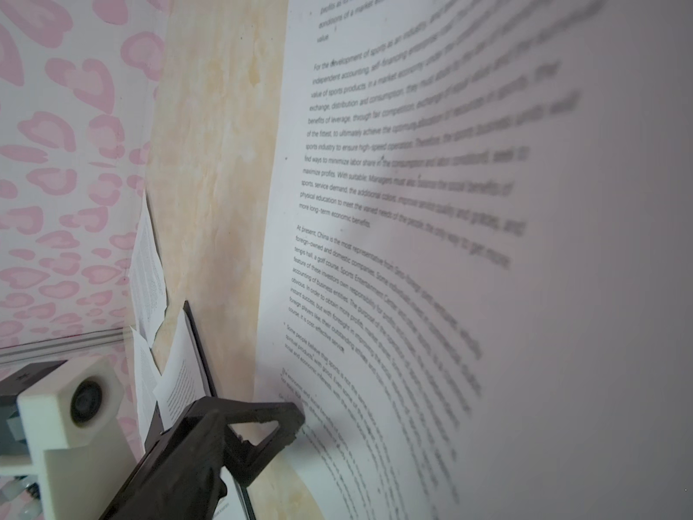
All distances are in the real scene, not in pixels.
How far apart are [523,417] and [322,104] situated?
154mm

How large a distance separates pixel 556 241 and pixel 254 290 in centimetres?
18.6

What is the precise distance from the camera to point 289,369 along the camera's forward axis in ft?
0.63

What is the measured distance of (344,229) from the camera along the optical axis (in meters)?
0.15

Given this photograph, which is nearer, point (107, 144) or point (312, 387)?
point (312, 387)

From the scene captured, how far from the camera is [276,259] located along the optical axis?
0.20 metres

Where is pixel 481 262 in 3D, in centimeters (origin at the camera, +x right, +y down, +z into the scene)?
(4.6, 0.1, 10.6)

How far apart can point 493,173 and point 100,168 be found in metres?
0.60

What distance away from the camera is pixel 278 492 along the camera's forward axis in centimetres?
21.1

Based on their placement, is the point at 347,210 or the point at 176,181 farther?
the point at 176,181

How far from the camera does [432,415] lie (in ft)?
0.40

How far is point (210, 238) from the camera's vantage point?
0.28 m

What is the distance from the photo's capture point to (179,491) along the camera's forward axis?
6.3 cm

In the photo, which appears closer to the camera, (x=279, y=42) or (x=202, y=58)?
(x=279, y=42)

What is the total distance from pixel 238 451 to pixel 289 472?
3.8 centimetres

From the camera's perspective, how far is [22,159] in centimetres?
39.5

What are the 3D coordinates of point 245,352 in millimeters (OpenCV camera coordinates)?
(-85, 72, 235)

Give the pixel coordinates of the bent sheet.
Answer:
(490, 225)
